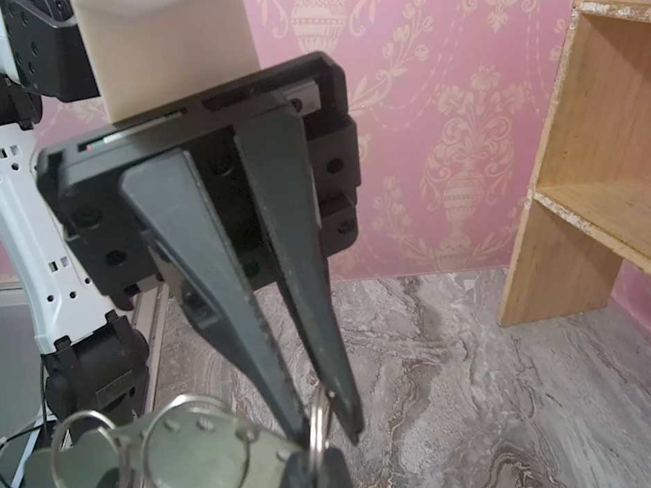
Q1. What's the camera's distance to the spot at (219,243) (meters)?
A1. Approx. 0.117 m

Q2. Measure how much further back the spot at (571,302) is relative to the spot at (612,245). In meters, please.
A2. Approx. 0.229 m

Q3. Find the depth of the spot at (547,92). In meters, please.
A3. Approx. 0.789 m

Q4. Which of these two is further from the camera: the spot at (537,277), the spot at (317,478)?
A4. The spot at (537,277)

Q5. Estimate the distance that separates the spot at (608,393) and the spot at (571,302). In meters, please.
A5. Approx. 0.154 m

